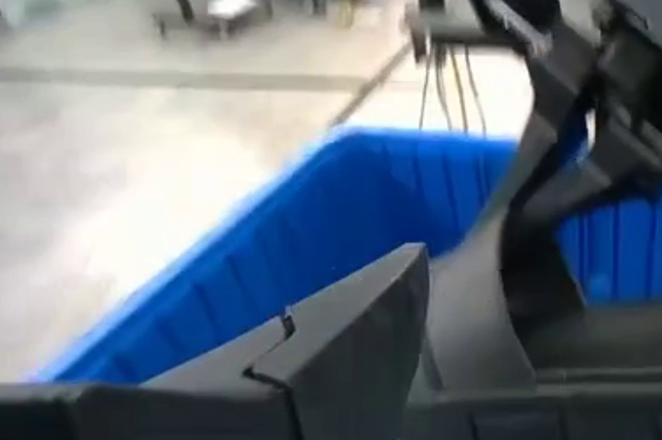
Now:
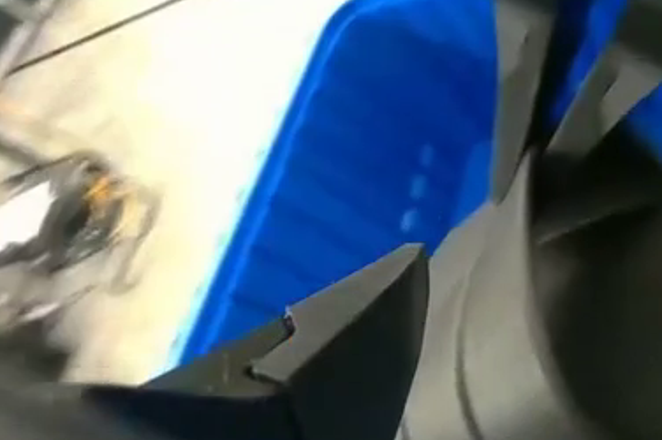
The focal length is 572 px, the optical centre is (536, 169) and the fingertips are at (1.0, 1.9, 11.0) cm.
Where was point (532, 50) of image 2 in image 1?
[539, 148]
